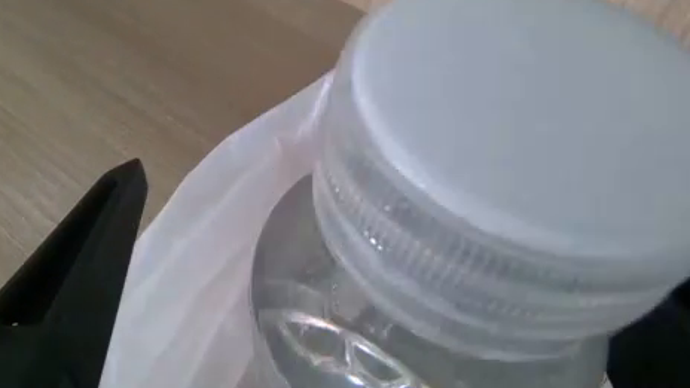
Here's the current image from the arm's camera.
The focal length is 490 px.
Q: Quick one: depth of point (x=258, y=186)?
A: 22 centimetres.
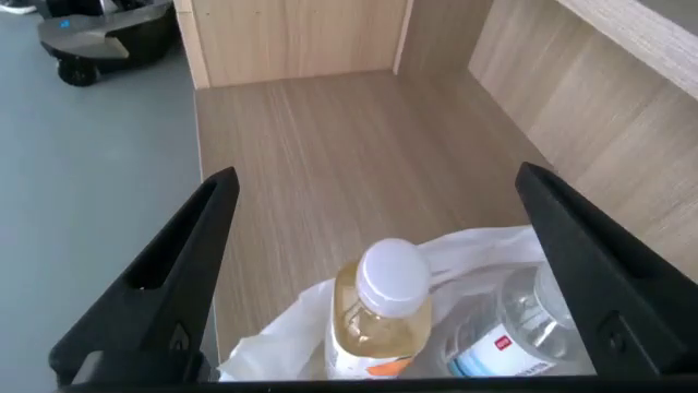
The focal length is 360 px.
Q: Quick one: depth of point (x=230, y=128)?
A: 44 centimetres.
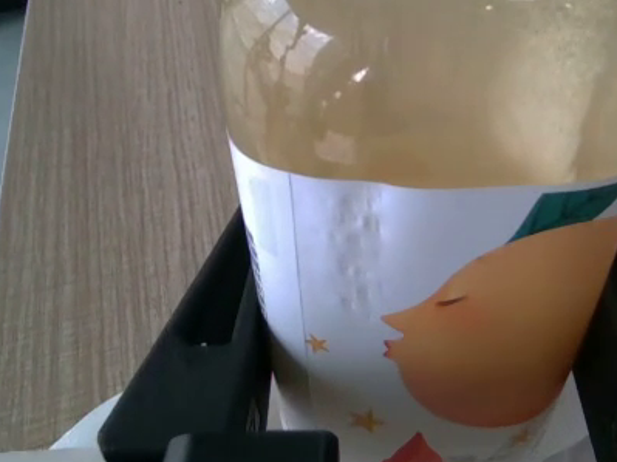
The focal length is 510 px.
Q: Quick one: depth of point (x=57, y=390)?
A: 20 centimetres.
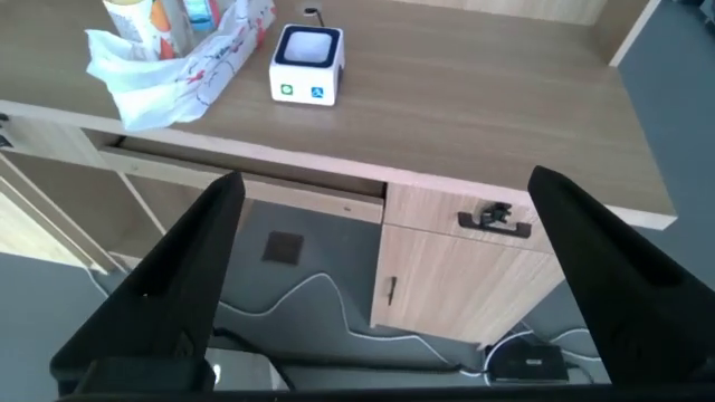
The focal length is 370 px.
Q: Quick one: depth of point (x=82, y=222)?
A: 92 centimetres.
